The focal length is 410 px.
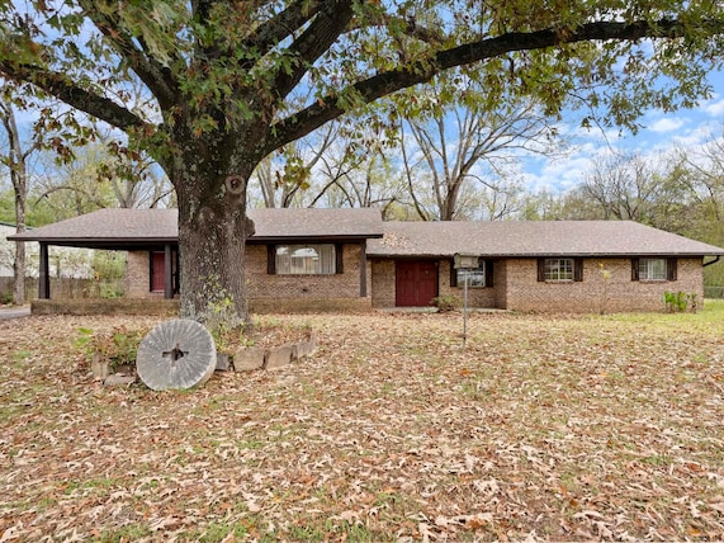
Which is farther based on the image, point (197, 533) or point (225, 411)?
point (225, 411)

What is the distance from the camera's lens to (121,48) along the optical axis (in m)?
4.88

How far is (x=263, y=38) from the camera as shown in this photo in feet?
19.1

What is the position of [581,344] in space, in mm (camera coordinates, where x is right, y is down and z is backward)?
(4375, 1450, -8170)

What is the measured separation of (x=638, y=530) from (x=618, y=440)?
1.37 metres

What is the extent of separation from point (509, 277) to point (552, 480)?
14.0m

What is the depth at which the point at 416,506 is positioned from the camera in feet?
9.19

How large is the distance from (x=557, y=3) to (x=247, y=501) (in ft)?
22.6

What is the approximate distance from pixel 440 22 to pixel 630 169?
2973cm

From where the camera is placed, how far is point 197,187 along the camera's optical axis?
6.59 m

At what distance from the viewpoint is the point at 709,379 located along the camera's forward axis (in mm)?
5515

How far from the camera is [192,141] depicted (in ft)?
21.1

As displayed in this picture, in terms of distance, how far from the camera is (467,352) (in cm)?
744

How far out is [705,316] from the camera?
13.9 meters

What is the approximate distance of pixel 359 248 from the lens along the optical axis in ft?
53.9

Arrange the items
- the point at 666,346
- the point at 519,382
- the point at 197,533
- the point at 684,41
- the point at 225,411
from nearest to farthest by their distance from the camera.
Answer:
the point at 197,533, the point at 225,411, the point at 519,382, the point at 684,41, the point at 666,346

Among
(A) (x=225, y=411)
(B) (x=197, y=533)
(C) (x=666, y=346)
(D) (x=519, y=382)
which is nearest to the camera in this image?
(B) (x=197, y=533)

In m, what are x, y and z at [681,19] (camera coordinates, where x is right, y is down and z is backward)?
(4.36, -3.43, -5.56)

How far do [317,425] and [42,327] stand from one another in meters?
10.4

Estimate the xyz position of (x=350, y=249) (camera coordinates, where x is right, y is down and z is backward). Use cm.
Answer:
(-44, -88, -1632)

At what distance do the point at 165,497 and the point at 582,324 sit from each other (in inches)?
468

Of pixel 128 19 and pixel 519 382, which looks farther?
pixel 519 382

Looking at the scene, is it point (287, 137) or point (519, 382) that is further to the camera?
point (287, 137)
